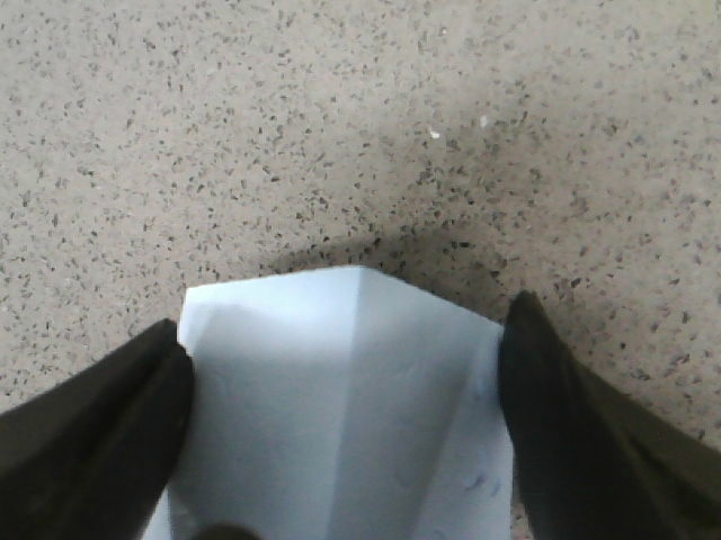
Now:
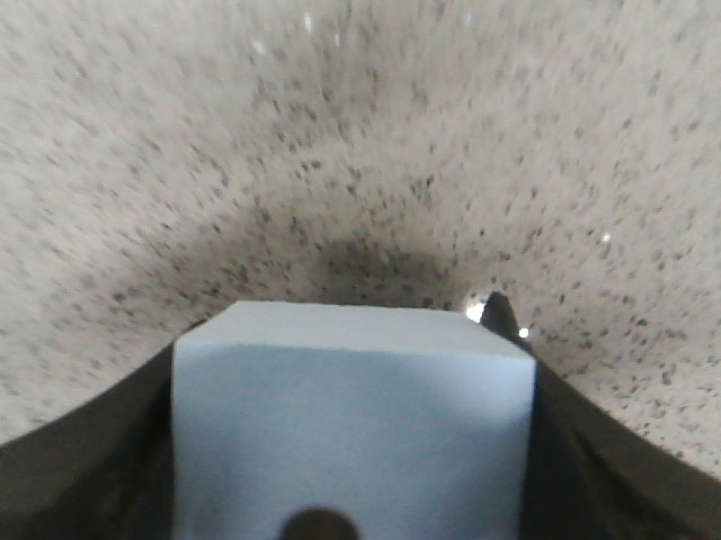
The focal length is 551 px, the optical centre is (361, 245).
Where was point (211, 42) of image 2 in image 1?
[391, 120]
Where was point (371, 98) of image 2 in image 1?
[530, 193]
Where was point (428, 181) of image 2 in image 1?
[574, 282]
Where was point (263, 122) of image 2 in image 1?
[422, 197]
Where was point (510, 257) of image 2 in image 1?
[650, 377]
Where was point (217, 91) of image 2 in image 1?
[387, 163]
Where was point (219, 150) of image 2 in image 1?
[377, 215]
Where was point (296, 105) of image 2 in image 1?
[457, 187]
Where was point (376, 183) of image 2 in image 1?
[520, 274]
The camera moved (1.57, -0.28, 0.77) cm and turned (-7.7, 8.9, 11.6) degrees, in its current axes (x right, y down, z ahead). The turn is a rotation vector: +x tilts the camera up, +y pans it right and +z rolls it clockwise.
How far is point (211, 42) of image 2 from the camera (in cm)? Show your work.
Same point in image 1: (391, 120)
Lens distortion: small
Without the rotation = (391, 120) rotated by (7.7, -8.9, -11.6) degrees = (270, 43)
Shift in x = 270 − 211 = 59 px
Pixels from centre = 270 − 361 = -91 px
Depth = (focal length × move right − pixels from centre × move ahead) ÷ shift = (551 × 1.57 − (-91) × 0.77) ÷ 59 = (865.07 − (-70.07)) ÷ 59 = 935.14 ÷ 59 = 15.8 cm
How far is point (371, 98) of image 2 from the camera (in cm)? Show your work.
Same point in image 1: (530, 193)
Lens distortion: small
Without the rotation = (530, 193) rotated by (7.7, -8.9, -11.6) degrees = (422, 96)
Shift in x = 422 − 371 = 51 px
Pixels from centre = 422 − 361 = 61 px
Depth = (focal length × move right − pixels from centre × move ahead) ÷ shift = (551 × 1.57 − 61 × 0.77) ÷ 51 = (865.07 − 46.97) ÷ 51 = 818.1 ÷ 51 = 16.0 cm
